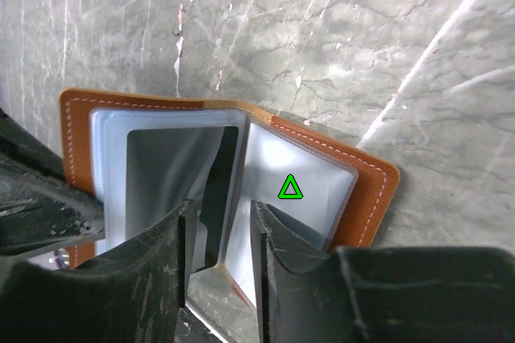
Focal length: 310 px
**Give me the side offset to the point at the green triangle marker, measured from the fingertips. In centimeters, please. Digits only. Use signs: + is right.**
+2.9

